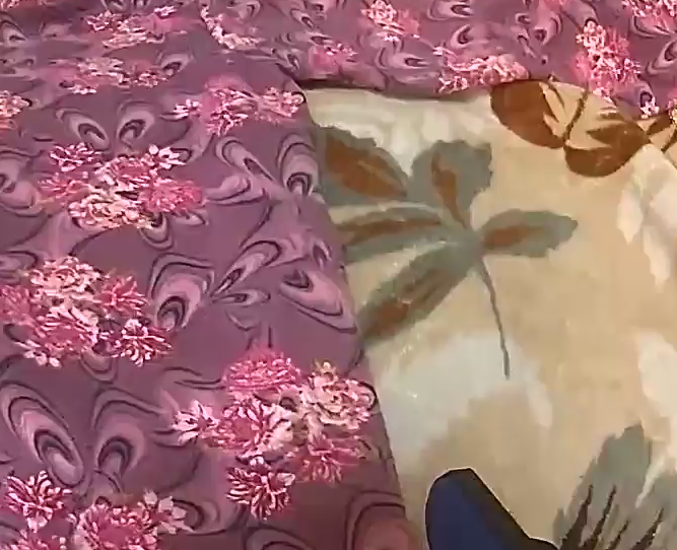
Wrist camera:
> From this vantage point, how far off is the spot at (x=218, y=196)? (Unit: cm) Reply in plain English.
Measured from the camera, the spot at (x=218, y=196) is 26.6 centimetres away.
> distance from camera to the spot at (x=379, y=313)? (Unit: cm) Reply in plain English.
Seen from the camera, the spot at (x=379, y=313) lies at a depth of 25.3 centimetres.
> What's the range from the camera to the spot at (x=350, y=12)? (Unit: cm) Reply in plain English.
From the lens, the spot at (x=350, y=12) is about 41.7 centimetres away.
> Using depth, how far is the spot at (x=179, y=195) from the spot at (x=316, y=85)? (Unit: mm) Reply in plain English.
A string stretched from the spot at (x=179, y=195) to the spot at (x=316, y=85) would measure 130 millimetres.
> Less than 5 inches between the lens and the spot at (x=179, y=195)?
No
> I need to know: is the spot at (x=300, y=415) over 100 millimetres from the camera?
Yes
